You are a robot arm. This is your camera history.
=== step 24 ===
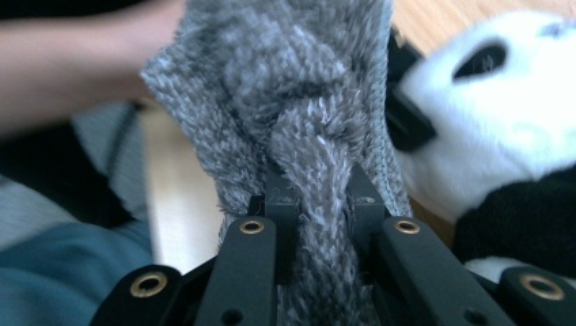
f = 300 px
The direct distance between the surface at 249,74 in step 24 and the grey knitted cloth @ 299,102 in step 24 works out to 0.018 metres.
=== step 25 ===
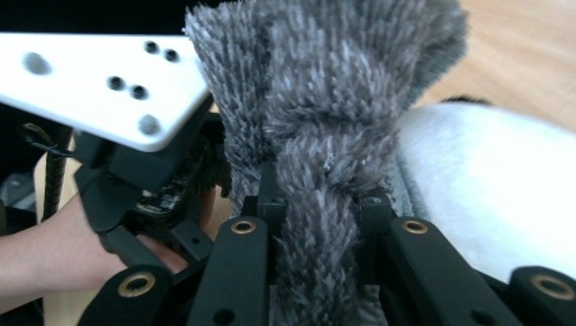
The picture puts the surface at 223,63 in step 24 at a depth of 0.097 metres.
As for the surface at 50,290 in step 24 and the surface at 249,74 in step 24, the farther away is the surface at 50,290 in step 24.
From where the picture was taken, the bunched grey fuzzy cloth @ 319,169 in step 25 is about 0.075 metres away.
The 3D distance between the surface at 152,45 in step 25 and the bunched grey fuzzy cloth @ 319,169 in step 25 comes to 0.075 metres.
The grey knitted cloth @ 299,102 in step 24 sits 0.091 metres from the camera.
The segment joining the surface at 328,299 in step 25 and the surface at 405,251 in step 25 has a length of 0.023 metres.
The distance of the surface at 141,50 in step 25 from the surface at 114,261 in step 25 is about 0.110 metres.
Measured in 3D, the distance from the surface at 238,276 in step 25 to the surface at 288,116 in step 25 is 0.042 metres.
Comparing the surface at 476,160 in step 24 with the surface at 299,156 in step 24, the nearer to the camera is the surface at 299,156 in step 24.
